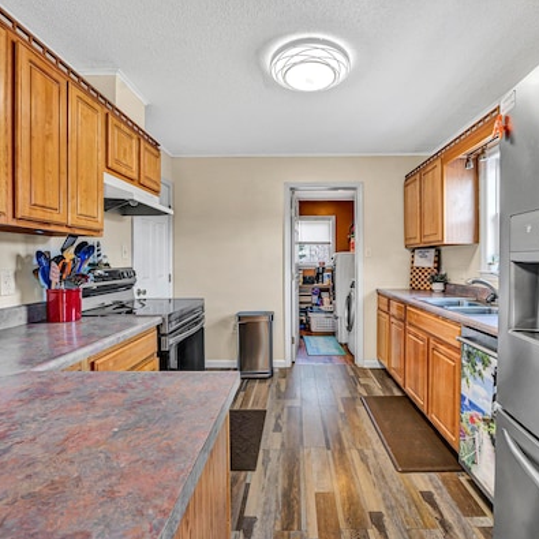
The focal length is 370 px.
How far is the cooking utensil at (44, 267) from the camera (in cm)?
192.8
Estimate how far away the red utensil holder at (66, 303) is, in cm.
193.1
